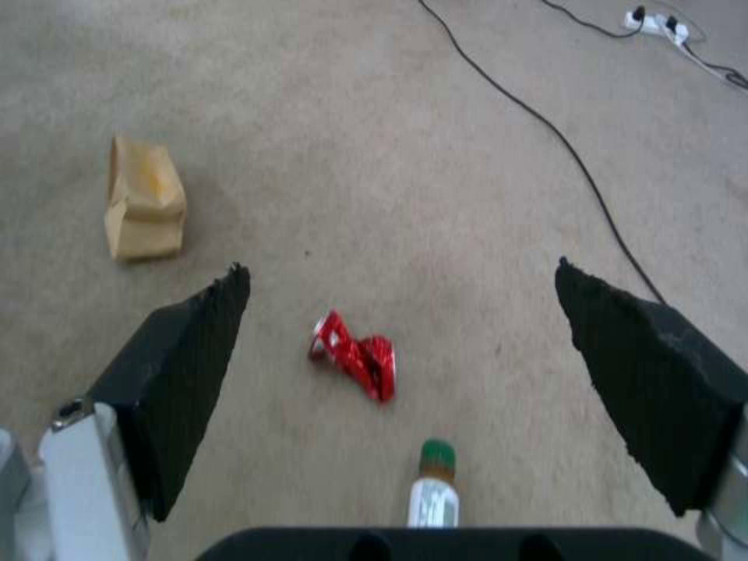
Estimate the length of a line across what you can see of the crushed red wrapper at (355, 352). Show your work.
Real span: about 11.0 cm
Edges: (315, 326), (395, 378)
Span in pixels = sqrt((395 - 315)^2 + (378 - 326)^2) = 95 px
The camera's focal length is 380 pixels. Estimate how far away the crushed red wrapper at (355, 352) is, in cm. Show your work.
Depth = focal length * real span / span in pixels = 380 * 11.0 / 95 = 44.0 cm
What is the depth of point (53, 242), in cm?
55.4
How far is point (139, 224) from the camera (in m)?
0.531
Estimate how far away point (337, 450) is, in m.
0.449
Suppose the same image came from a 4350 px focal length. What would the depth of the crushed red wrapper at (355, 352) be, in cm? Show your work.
Depth = focal length * real span / span in pixels = 4350 * 11.0 / 95 = 503.7 cm
